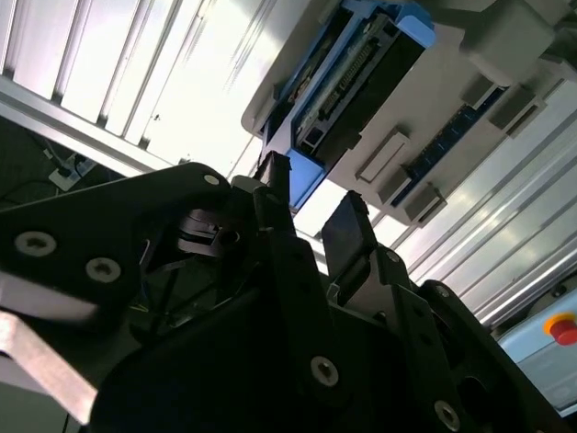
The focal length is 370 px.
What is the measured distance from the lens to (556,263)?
0.421 m

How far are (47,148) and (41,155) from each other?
0.146 ft

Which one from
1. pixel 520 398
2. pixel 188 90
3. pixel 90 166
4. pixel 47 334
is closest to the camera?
pixel 47 334

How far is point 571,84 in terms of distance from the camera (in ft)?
1.020

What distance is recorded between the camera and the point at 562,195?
371mm

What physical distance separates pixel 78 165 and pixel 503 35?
1.334 meters

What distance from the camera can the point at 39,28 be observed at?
0.284 m

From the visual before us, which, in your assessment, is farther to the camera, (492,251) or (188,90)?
(492,251)

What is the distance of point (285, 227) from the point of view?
107 mm

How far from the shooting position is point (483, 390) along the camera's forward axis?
9.5cm

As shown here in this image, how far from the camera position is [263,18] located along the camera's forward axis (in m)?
0.281

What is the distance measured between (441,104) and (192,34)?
215 mm

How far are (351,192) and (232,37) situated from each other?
19.9 cm

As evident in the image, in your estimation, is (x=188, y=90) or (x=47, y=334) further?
(x=188, y=90)

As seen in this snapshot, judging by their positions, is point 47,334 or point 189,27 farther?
point 189,27

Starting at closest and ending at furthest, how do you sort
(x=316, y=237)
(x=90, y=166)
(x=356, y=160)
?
(x=356, y=160) < (x=316, y=237) < (x=90, y=166)

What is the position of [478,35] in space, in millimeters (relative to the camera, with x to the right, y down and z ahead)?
(85, -81, 161)

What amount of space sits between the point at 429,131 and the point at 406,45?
191mm

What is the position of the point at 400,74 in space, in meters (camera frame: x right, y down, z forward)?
(0.048, -0.061, 0.156)

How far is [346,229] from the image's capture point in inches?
5.74

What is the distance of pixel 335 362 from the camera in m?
0.069

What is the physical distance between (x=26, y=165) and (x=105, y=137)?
116.6cm

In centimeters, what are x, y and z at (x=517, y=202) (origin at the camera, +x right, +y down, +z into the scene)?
(23.8, -1.4, 37.5)
